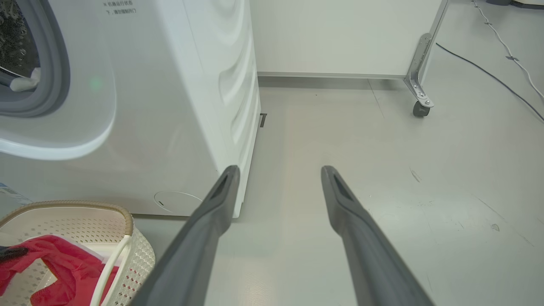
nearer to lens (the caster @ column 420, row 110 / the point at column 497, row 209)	The point at column 497, row 209.
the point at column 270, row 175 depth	60 cm.
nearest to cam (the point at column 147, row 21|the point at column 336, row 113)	The point at column 147, row 21.
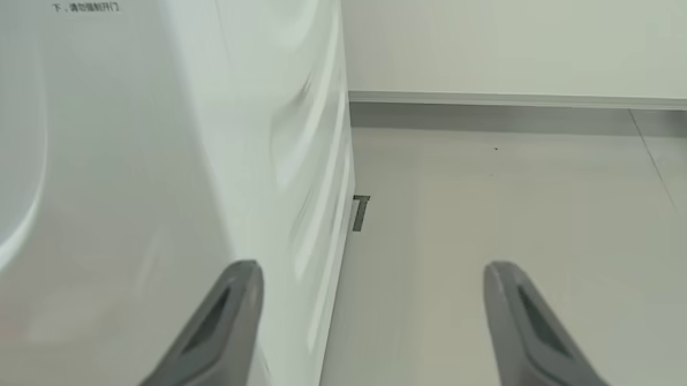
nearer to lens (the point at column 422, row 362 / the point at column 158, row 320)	The point at column 158, row 320.
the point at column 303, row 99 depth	52 cm.
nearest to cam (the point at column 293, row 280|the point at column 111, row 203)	The point at column 111, row 203.
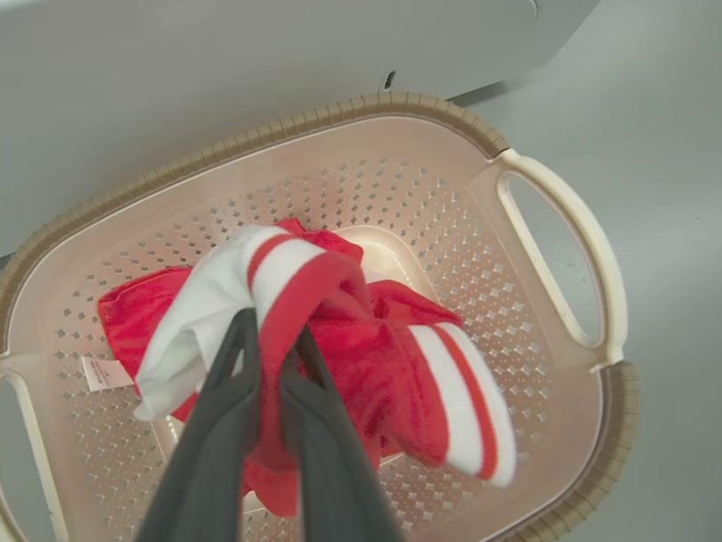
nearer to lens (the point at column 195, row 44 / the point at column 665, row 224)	The point at column 195, row 44.
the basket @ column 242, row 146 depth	23 cm.
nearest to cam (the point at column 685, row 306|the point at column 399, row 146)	The point at column 399, row 146.
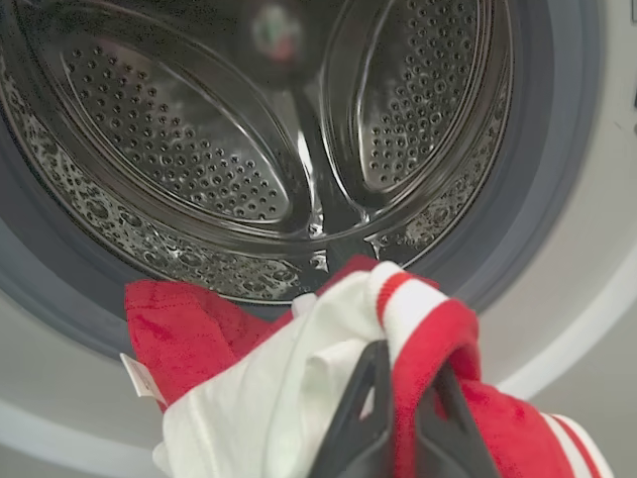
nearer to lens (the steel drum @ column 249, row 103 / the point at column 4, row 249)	The point at column 4, row 249.
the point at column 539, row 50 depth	24 cm.
